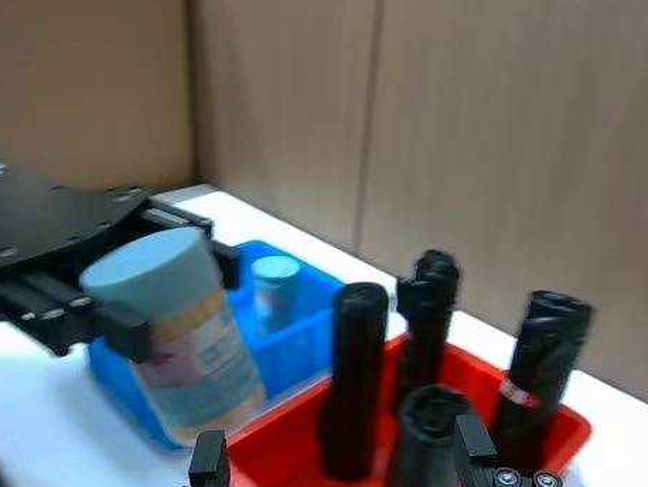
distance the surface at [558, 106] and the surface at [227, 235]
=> 491 mm or so.
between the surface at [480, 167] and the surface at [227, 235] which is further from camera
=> The surface at [227, 235] is the farther one.
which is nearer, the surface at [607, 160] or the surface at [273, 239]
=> Pretty sure it's the surface at [607, 160].
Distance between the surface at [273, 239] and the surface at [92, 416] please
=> I'd say 403 mm.
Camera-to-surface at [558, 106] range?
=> 541 mm.
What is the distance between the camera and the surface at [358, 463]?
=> The surface at [358, 463] sits about 428 mm away.
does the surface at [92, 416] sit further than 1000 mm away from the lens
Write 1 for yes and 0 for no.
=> 0
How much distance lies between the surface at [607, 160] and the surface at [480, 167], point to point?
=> Straight line: 135 mm.
